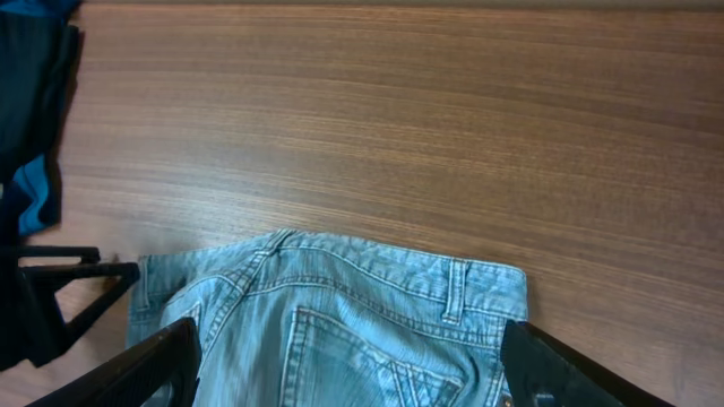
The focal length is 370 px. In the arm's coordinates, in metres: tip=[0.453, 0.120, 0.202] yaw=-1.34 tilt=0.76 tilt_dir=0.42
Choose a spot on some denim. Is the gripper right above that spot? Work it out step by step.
Denim: at (413, 317)
Spot straight below the gripper: (404, 327)
Gap right in the image ≈ 0.007 m
Gap up in the image ≈ 0.008 m
Image right, in the arm's axes = (cos(yaw), sin(yaw)) = (cos(-1.34), sin(-1.34)) = (0.229, -0.973)
Image up, in the arm's axes = (-sin(yaw), cos(yaw)) = (0.973, 0.229)
Move = gap right × image right + gap up × image up = 0.007 × (0.229, -0.973) + 0.008 × (0.973, 0.229) = (0.009, -0.005) m
New position = tip + move = (0.453, 0.120) + (0.009, -0.005) = (0.462, 0.115) m
Distance to move = √(0.009² + (-0.005)²) = 0.010 m
Lined up (within 0.02 m)? 0.010 < 0.02, so yes
